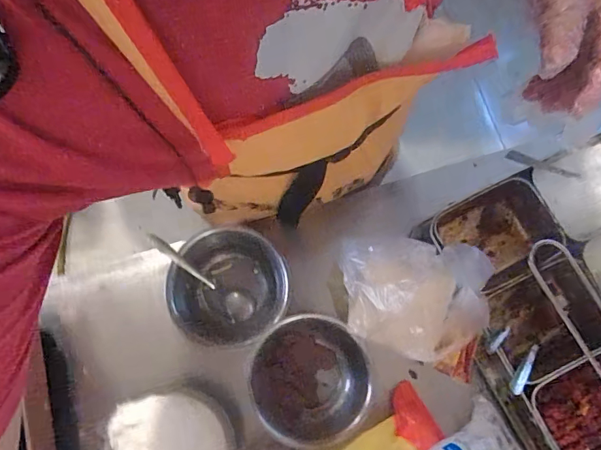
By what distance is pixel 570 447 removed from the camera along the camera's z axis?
0.498m

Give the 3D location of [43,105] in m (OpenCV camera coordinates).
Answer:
(-0.104, -0.048, 0.178)

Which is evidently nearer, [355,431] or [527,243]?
[355,431]

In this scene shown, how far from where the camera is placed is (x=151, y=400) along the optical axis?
19.84 inches

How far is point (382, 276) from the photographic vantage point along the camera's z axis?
44.8 cm

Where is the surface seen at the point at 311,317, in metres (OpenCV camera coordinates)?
(0.014, 0.112, 0.533)

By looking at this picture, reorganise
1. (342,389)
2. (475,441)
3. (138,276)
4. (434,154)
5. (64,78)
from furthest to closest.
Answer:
(434,154) → (138,276) → (342,389) → (475,441) → (64,78)

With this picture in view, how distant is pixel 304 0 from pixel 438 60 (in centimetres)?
11.4

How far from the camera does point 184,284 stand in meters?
0.552

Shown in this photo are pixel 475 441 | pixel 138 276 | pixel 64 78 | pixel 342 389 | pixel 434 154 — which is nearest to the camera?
pixel 64 78

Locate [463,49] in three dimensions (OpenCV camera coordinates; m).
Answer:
(0.109, -0.117, 0.293)

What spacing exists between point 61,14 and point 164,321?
1.526 feet

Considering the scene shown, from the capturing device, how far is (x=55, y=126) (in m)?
0.184

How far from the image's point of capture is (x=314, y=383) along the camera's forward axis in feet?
1.786

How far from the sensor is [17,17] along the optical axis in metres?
0.162

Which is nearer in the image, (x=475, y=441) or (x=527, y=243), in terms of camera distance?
(x=475, y=441)

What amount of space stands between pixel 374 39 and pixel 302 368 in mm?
403

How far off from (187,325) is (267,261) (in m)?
0.124

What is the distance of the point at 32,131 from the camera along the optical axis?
178mm

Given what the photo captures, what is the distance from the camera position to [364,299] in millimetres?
470

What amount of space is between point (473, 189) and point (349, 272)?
0.237 metres

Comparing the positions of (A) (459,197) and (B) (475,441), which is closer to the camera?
(B) (475,441)

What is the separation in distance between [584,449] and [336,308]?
1.031 ft
